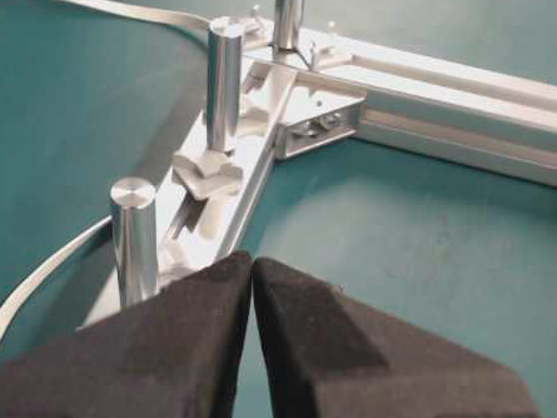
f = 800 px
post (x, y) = (134, 238)
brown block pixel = not in the image
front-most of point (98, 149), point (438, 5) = point (98, 149)
